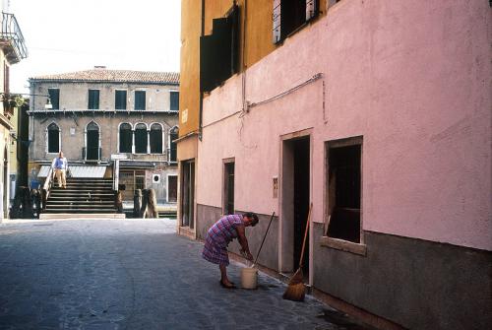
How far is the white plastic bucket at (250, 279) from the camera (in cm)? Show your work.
Edge pixels: (249, 267), (249, 289)
True size ≈ 33.6 cm
Size in the image = 289 - 267 = 22 px
Focal length ≈ 580 px
Depth = focal length * true size / size in the image = 580 * 33.6 / 22 = 885.8 cm
